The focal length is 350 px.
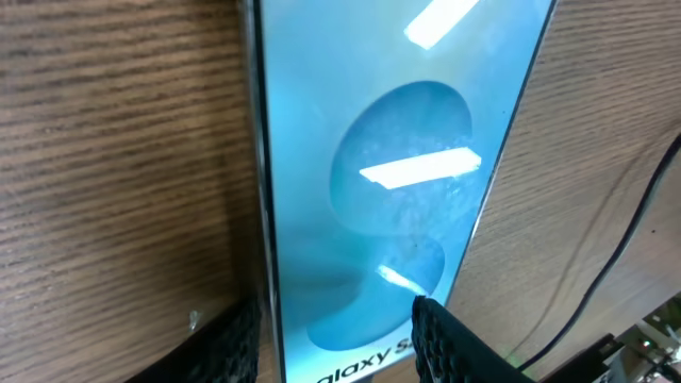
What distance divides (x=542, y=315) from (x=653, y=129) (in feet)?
0.466

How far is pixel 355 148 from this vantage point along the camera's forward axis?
0.247 ft

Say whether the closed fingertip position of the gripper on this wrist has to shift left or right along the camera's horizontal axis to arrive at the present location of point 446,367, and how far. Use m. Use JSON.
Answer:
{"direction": "right", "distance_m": 0.023}

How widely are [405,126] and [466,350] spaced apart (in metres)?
0.048

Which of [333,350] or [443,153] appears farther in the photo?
[333,350]

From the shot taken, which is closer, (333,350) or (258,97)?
(258,97)

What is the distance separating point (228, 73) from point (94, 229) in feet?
0.128

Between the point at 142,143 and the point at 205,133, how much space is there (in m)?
0.011

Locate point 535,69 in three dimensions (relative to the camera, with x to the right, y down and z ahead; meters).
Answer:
(0.057, -0.036, 0.100)

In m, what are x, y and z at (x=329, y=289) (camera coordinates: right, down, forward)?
(-0.003, 0.027, 0.098)

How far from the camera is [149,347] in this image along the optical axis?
0.087 metres

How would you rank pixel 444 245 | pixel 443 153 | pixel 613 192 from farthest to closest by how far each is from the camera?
pixel 613 192
pixel 444 245
pixel 443 153

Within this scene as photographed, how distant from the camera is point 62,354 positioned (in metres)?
0.076

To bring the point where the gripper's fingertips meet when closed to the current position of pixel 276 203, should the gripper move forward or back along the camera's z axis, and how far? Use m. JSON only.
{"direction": "back", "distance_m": 0.021}

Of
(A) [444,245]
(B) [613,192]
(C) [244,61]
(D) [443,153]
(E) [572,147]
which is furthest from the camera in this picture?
(B) [613,192]

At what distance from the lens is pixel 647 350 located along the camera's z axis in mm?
1520

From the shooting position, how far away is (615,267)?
0.274 m

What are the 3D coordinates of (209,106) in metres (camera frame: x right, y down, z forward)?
(-0.024, -0.016, 0.063)

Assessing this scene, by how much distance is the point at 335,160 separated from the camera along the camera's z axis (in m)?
0.075

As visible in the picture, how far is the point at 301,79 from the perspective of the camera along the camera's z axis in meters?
0.062

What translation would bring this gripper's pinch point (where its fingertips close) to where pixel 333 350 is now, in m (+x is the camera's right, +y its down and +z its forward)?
(-0.002, 0.020, 0.022)

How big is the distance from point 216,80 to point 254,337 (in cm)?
6.6

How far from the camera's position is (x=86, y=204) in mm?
62

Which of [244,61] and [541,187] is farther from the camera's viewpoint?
[541,187]

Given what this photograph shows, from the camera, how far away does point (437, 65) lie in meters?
0.073

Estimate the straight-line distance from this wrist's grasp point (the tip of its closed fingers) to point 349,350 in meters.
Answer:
0.034

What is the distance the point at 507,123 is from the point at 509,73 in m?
0.015
